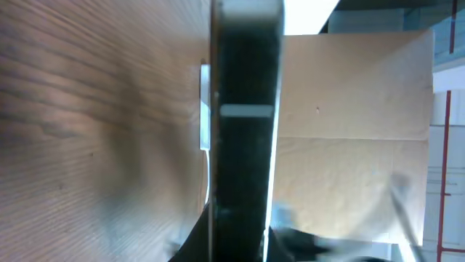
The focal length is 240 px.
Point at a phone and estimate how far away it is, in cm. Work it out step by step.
Pixel: (247, 145)
Edge pixels: (211, 130), (273, 131)
Size in pixels = √((273 − 211)² + (131 − 130)²) = 62 px
Real size ≈ 1.4 cm
Depth = focal length × real size / size in pixels = 240 × 1.4 / 62 = 5.4 cm
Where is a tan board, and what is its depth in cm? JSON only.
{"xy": [349, 145], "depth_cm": 93.8}
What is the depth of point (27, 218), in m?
0.154
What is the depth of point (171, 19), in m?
0.386
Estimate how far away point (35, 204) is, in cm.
15.9
